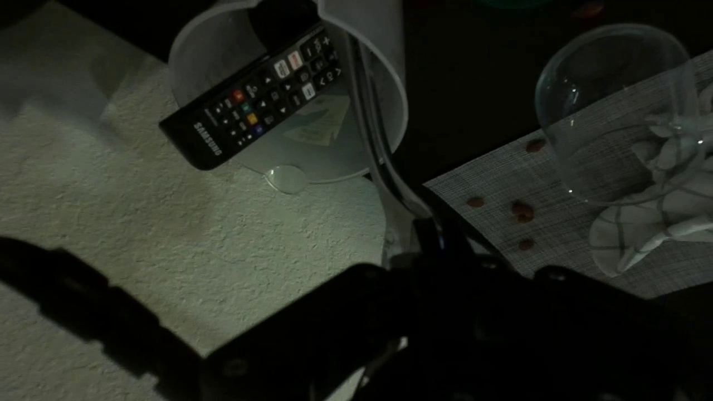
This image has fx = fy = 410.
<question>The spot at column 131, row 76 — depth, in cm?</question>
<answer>35.5 cm.</answer>
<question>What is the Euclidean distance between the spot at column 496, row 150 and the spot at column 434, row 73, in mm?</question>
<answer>101 mm.</answer>
